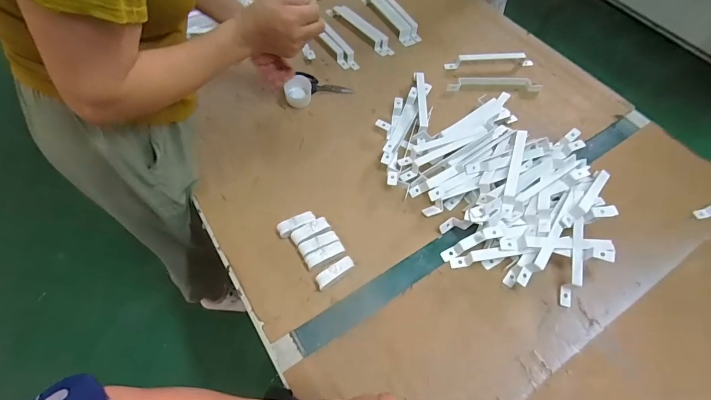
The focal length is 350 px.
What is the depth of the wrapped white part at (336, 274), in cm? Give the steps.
Edges: (316, 284), (352, 259)
Real span ≈ 8.1 cm
Apparent span = √((352 - 316)² + (284 - 259)²) = 44 px
Depth = focal length · real span / apparent span = 350 · 8.1 / 44 = 64.4 cm
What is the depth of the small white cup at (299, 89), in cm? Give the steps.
Edges: (297, 74), (297, 108)
Real span ≈ 8.4 cm
Apparent span = 108 - 74 = 34 px
Depth = focal length · real span / apparent span = 350 · 8.4 / 34 = 86.5 cm
